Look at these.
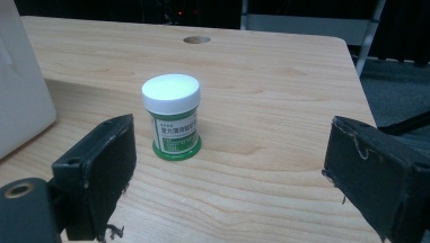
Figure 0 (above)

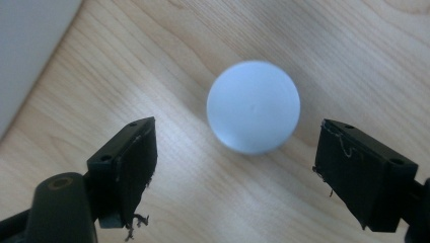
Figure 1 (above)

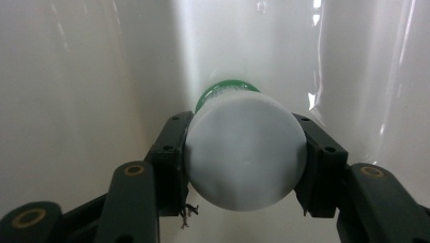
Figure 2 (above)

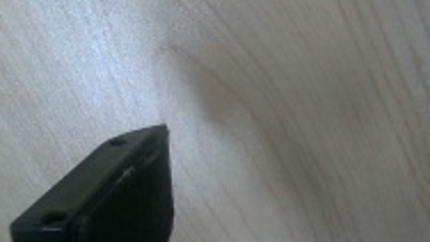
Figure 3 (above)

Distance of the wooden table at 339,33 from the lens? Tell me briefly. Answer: It's about 0.131 meters away.
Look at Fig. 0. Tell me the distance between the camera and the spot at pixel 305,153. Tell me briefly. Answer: Maybe 0.195 meters.
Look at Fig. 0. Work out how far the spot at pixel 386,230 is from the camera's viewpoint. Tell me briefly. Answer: 0.070 meters from the camera.
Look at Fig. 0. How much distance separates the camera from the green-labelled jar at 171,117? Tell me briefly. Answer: About 0.165 meters.
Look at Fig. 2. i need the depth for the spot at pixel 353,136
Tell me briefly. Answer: Maybe 0.150 meters.
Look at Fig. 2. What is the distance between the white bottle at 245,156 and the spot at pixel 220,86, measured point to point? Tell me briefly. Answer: approx 0.066 meters
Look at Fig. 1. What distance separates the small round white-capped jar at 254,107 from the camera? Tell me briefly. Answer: It's about 0.095 meters away.
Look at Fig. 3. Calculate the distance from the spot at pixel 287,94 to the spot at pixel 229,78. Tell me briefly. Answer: Roughly 0.016 meters in a straight line.
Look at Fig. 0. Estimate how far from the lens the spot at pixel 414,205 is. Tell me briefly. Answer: About 0.065 meters.
